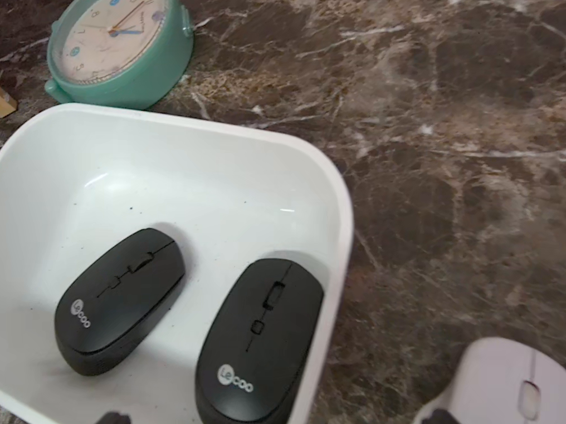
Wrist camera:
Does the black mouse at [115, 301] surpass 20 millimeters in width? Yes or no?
yes
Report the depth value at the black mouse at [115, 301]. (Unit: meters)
0.232 meters
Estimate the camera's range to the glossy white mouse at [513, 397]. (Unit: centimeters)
16.7 centimeters
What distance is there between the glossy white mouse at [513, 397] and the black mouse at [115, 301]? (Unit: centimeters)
21.6 centimeters
